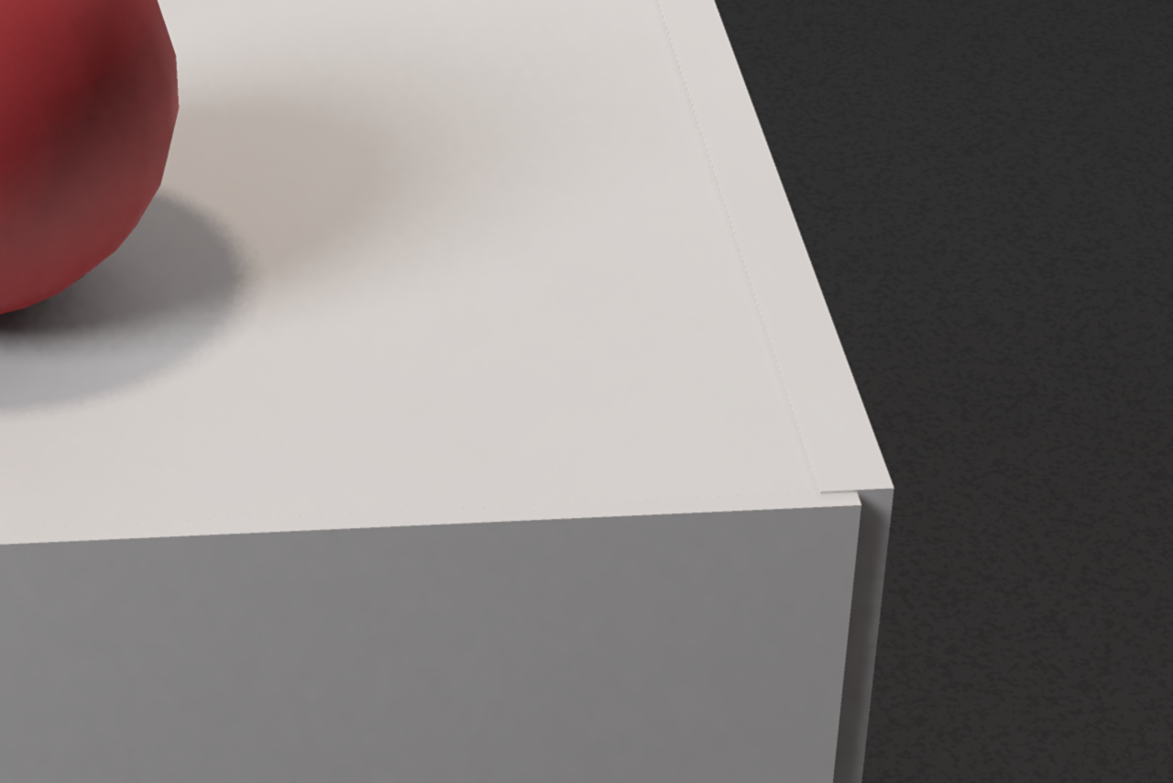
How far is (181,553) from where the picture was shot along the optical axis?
43.1 centimetres

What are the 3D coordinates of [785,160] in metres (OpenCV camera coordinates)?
(0.121, -0.140, 1.703)

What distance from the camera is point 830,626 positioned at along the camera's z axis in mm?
455

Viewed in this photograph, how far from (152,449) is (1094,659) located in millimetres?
914

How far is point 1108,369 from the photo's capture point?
1515 millimetres

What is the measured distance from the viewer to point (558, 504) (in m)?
0.439

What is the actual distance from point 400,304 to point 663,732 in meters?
0.088

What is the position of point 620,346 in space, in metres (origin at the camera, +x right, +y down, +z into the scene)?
(0.006, -0.008, 0.479)

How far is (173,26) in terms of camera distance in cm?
57.8

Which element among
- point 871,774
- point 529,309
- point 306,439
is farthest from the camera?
point 871,774

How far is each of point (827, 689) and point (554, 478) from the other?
0.194 feet

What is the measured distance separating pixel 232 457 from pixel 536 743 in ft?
0.225

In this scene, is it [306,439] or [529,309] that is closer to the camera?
[306,439]

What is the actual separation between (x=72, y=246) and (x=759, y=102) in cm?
133.5

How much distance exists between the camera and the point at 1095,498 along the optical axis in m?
1.413

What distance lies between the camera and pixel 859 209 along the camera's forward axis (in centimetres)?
165.5

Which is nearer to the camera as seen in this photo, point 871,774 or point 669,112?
point 669,112

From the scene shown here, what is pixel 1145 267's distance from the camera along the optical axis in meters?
1.609

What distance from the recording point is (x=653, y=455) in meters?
0.452

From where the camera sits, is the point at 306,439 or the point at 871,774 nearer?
the point at 306,439

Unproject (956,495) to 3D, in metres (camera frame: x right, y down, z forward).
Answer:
(0.186, 0.052, 1.411)

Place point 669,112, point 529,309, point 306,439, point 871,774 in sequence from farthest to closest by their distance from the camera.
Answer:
point 871,774
point 669,112
point 529,309
point 306,439
